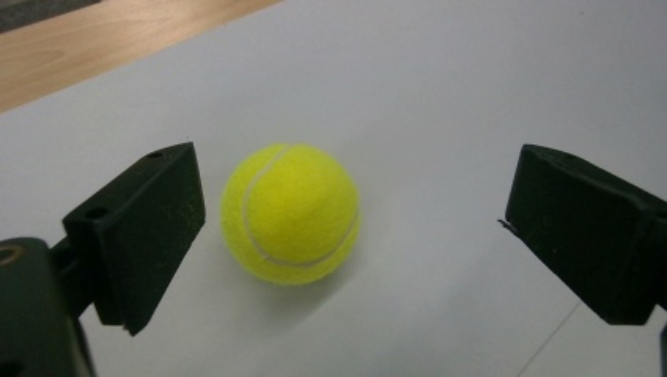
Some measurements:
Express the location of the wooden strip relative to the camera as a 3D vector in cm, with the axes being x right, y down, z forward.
-21.0, -10.9, 26.5
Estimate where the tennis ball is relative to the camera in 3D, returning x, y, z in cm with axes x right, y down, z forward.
-1.7, 0.3, 13.6
